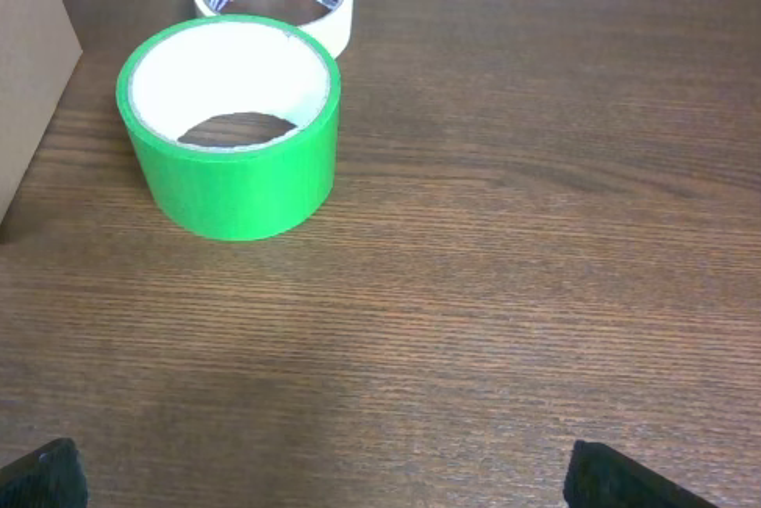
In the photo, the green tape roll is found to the left of the gripper.
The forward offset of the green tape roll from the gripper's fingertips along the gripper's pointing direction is 18.7 cm.
